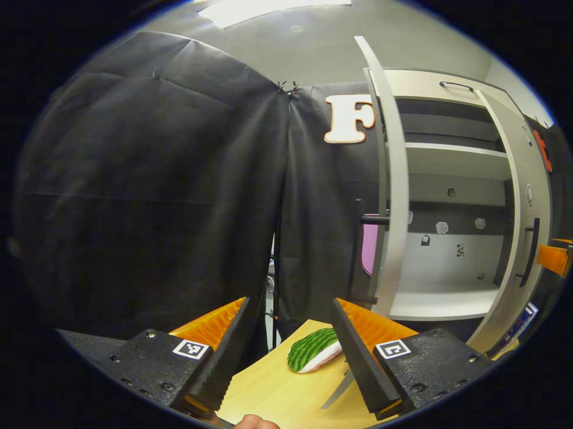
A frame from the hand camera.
> Measure how much further back point column 341, row 202 is relative to the cabinet at column 449, row 196. In metres, please.
0.269 m, approximately.
> Camera distance of point column 253, row 134, in metres?
About 0.644 m from the camera.
> The coaster at column 315, row 350 is it farther from camera than point column 242, row 284?
Nope
